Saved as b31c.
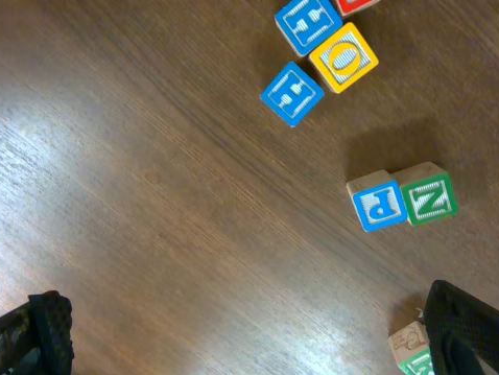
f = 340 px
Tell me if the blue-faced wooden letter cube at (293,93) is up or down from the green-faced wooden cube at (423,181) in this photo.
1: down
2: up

2

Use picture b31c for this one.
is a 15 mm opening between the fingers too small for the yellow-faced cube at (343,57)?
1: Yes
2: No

1

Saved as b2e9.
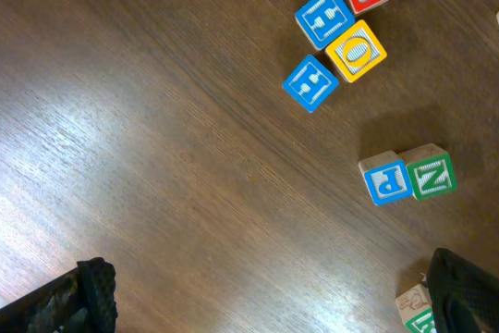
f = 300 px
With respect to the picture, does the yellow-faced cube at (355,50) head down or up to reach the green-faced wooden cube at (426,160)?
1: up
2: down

2

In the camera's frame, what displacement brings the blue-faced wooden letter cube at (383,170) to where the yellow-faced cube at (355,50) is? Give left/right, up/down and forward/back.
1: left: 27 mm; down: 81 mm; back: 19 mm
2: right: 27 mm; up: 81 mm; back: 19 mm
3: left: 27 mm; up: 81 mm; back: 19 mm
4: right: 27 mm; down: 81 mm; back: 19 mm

3

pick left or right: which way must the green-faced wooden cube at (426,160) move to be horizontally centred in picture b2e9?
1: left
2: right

1

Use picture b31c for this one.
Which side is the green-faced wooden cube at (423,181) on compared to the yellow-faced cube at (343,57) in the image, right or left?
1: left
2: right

2

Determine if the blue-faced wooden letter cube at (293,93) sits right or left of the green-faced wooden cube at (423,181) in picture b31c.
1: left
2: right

1

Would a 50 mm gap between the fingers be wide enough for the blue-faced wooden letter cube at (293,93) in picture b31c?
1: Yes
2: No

1

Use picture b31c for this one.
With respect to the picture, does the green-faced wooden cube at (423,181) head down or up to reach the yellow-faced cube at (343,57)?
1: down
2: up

2

